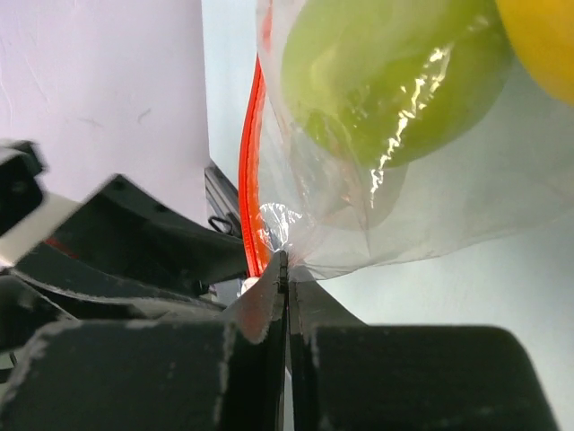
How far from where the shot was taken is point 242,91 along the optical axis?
0.47 m

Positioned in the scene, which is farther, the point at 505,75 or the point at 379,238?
the point at 379,238

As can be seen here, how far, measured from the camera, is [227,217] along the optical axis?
0.61 meters

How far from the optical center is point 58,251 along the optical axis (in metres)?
0.19

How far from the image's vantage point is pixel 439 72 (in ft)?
0.43

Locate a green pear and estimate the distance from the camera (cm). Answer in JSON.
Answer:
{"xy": [386, 73], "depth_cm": 13.6}

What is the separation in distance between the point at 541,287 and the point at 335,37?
0.14 meters

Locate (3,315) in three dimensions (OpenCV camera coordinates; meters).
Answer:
(-0.180, 0.063, 0.215)

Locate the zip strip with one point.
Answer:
[249,162]

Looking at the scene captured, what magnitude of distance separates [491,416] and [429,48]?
13.3 cm

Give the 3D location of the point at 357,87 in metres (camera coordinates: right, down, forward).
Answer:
(0.028, -0.052, 0.142)

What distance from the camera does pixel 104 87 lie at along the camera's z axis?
612 mm

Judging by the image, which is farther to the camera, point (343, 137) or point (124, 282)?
point (124, 282)

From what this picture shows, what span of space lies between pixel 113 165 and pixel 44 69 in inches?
7.39

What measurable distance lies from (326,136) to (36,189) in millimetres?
184

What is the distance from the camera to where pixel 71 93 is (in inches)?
23.44

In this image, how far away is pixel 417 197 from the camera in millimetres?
183

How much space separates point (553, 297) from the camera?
14.3cm

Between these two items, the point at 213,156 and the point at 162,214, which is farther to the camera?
the point at 213,156

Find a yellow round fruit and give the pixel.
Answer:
[543, 37]
